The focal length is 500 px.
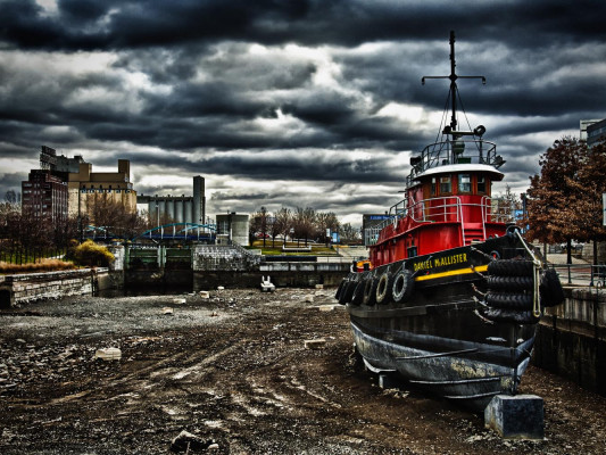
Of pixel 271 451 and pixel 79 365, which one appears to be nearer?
pixel 271 451

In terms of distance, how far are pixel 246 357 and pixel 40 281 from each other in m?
21.9

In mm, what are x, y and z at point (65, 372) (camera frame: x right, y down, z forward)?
(-6393, 3903, 13422)

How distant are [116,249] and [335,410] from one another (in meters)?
40.2

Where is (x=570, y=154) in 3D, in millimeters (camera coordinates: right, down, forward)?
(15612, -4279, 29174)

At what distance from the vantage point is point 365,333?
1307 centimetres

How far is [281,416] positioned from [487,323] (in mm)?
4222

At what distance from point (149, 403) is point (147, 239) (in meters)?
68.0

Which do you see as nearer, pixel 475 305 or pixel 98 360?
pixel 475 305

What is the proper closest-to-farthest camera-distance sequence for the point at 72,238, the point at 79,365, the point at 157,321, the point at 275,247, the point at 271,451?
the point at 271,451 → the point at 79,365 → the point at 157,321 → the point at 72,238 → the point at 275,247

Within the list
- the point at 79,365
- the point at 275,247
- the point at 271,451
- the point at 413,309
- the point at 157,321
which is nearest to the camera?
the point at 271,451

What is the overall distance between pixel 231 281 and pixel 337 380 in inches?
1348

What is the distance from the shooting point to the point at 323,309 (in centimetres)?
2841

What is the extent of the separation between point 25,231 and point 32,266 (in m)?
8.33

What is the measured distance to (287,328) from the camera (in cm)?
2244

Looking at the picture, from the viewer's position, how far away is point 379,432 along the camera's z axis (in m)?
8.74

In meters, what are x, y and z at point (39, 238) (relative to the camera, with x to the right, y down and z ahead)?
(-22.51, 0.93, 42.57)

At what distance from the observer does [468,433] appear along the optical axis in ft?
28.3

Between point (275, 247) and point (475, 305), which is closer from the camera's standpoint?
point (475, 305)

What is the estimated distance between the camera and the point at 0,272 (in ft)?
100

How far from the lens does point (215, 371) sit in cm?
1370

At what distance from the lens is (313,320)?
2497 cm

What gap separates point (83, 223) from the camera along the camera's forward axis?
73841 millimetres
